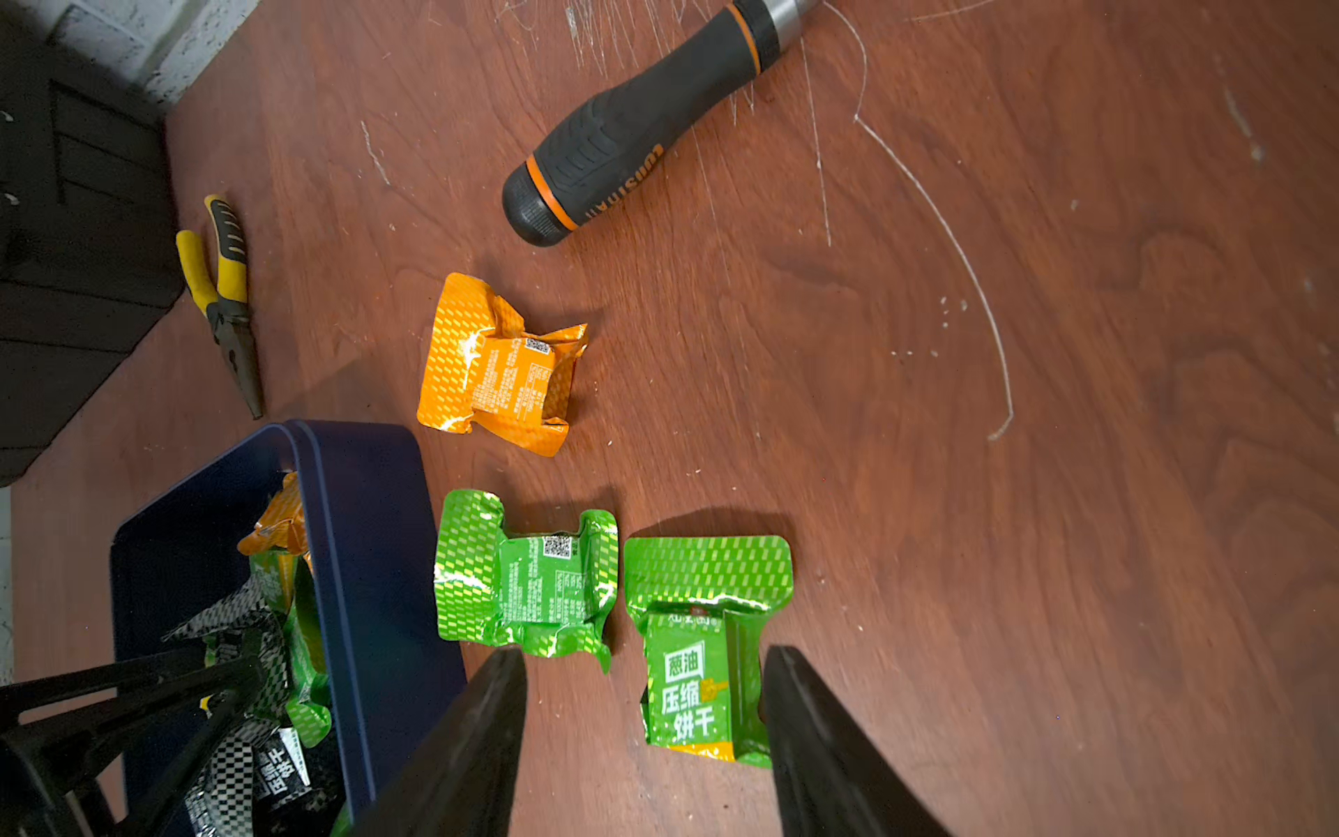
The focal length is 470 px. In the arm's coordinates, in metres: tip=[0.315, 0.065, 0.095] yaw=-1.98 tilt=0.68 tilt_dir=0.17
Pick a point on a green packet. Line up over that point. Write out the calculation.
Green packet: at (699, 652)
Spot straight below the gripper: (739, 592)
Offset right in the picture ≈ -0.013 m
Offset up in the picture ≈ -0.019 m
Picture right, in the arm's axes = (cos(yaw), sin(yaw)) = (cos(-1.98), sin(-1.98)) = (-0.398, -0.917)
Picture up, in the arm's axes = (-sin(yaw), cos(yaw)) = (0.917, -0.398)
Move = offset right × picture right + offset up × picture up = -0.013 × (-0.398, -0.917) + (-0.019) × (0.917, -0.398) = (-0.012, 0.019) m
Goal = tip + move = (0.315, 0.065) + (-0.012, 0.019) = (0.303, 0.084) m
Distance to move = √((-0.012)² + 0.019²) = 0.022 m
Already lined up (within 0.02 m)? 0.022 ≥ 0.02, so no
